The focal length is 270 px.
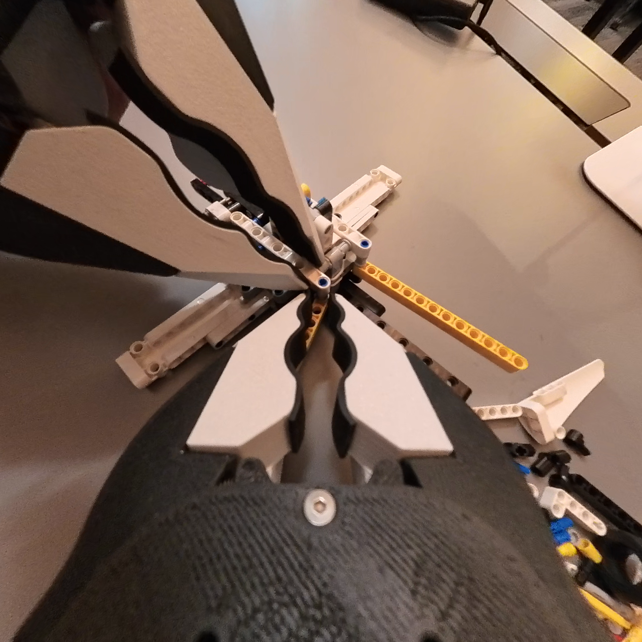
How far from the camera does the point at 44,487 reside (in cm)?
12.8

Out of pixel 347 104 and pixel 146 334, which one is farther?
pixel 347 104

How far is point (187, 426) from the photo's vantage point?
6.8 centimetres

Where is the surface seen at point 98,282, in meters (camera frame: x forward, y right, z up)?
(0.165, -0.136, 0.023)

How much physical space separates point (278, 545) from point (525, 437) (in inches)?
7.42

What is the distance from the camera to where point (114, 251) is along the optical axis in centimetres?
7.5

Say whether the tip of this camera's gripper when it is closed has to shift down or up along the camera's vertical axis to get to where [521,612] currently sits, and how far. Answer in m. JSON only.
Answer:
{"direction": "down", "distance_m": 0.056}

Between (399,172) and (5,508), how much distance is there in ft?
1.06

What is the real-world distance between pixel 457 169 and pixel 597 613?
1.012 feet

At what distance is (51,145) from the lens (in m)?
0.06

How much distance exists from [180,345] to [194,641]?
13.1cm

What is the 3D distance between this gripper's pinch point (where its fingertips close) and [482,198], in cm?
19.0

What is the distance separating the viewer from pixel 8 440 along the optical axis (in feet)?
0.43

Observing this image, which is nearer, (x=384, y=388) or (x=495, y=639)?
(x=495, y=639)

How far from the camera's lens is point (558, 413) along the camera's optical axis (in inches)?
6.88

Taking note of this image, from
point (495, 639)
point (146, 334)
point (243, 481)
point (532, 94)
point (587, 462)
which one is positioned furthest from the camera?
point (532, 94)

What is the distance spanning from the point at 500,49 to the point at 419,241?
1.060 feet

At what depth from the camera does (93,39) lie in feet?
0.24

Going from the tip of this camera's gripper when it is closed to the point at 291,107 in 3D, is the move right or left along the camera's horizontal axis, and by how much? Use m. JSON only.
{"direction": "left", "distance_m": 0.027}

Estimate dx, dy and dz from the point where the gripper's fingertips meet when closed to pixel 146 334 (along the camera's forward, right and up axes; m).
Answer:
(-0.007, -0.094, -0.022)

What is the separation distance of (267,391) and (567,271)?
27.0 centimetres

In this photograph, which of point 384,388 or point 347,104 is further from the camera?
point 347,104

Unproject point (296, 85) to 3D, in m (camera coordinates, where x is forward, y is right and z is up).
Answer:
(0.253, -0.023, 0.222)

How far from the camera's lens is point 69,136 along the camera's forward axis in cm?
6.2

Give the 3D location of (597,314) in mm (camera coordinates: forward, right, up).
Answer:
(211, 217, 5)

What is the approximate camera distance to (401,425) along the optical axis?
6.9 cm

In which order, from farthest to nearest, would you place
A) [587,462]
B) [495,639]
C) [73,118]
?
[587,462]
[73,118]
[495,639]
